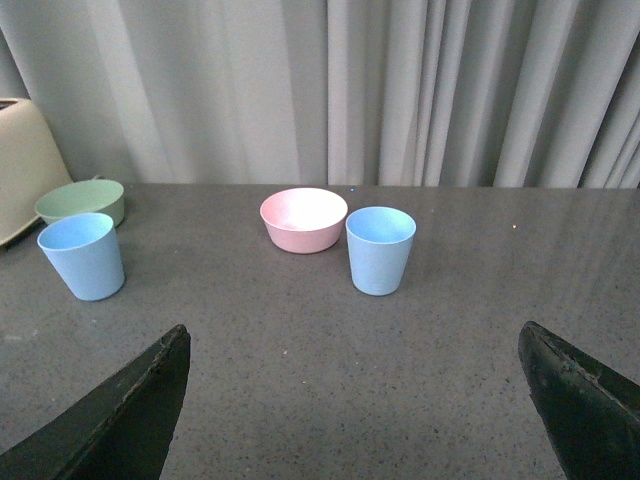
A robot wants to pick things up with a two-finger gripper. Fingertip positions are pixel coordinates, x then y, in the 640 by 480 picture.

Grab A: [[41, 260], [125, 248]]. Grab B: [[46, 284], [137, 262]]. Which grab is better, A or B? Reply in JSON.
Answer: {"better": "A", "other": "slips"}

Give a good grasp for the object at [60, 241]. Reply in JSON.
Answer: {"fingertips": [[41, 266], [125, 240]]}

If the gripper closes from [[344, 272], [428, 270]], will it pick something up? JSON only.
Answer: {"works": false, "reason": "slips"}

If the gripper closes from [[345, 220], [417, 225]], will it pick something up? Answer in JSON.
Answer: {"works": false, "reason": "slips"}

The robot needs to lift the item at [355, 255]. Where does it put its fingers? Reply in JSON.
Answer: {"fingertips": [[340, 241], [418, 248]]}

